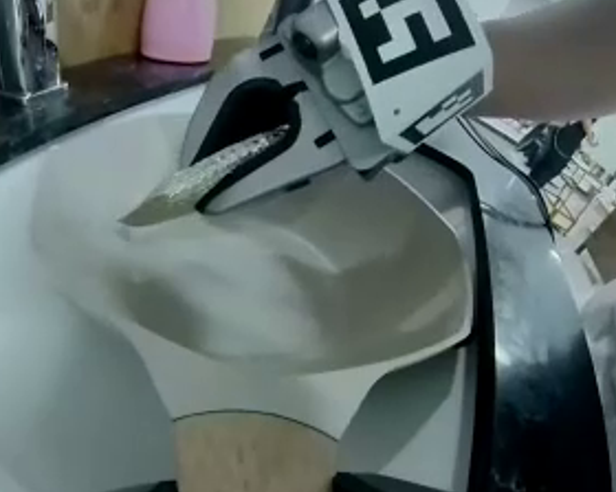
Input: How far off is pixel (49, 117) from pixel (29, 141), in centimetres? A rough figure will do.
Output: Around 3 cm.
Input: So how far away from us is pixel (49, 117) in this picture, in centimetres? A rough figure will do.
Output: Approximately 20 cm.
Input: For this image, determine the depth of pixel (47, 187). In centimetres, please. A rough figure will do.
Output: It's roughly 18 cm from the lens.
